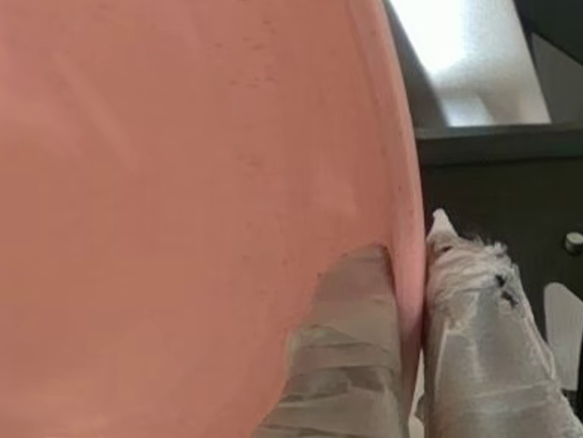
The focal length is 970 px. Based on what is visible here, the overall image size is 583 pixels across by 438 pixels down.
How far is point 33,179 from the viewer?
20.4cm

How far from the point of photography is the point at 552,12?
45.1cm

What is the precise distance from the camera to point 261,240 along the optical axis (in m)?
0.178

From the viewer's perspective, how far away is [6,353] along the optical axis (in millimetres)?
212

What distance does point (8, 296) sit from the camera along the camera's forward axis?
21.1 cm

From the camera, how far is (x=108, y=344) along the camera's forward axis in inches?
8.03

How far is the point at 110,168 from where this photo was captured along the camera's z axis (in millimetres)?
196

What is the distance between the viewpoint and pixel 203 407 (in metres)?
0.194

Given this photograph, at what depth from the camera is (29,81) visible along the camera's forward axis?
0.644 feet
